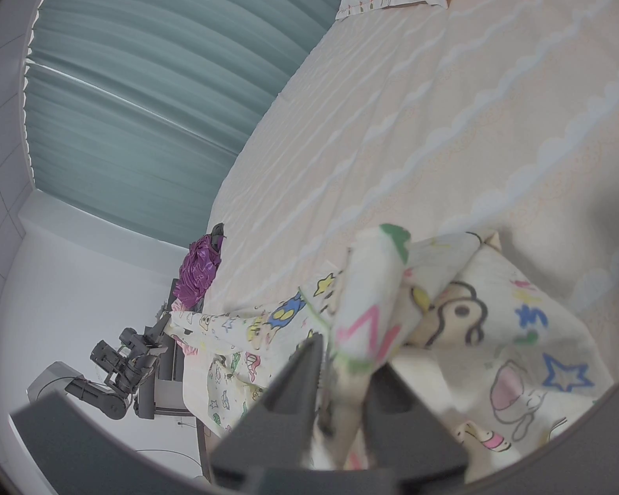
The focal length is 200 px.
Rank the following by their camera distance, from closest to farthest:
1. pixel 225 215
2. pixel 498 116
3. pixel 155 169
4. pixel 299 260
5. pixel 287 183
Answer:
pixel 498 116 → pixel 299 260 → pixel 287 183 → pixel 225 215 → pixel 155 169

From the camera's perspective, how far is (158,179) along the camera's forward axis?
1643 mm

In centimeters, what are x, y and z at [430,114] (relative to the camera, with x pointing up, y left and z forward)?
(12.4, -11.2, 14.6)

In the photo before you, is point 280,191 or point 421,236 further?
point 280,191

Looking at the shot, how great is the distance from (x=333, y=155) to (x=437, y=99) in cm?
15.3

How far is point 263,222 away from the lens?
420 mm

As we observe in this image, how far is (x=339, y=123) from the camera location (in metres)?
0.281

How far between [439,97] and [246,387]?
42.0 cm

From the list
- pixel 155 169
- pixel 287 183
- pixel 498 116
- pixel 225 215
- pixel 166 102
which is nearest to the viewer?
pixel 498 116

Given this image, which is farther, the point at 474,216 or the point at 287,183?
the point at 287,183

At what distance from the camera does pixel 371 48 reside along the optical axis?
0.275 meters

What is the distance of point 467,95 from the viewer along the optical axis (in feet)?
0.379

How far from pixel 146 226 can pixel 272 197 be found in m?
2.545

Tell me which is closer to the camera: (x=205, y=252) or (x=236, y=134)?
(x=205, y=252)

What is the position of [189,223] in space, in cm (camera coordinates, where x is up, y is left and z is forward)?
(25.3, 138.7, 218.2)

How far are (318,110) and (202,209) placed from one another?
203.2 centimetres

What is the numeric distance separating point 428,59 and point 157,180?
7.284 feet

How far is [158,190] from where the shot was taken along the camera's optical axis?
174.4 cm

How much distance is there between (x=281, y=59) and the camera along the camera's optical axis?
1009mm

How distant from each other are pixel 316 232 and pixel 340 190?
59 mm

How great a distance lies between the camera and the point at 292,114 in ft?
1.767

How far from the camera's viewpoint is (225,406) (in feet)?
1.105

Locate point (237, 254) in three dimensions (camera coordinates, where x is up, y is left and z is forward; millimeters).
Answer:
(-19, 185, 514)
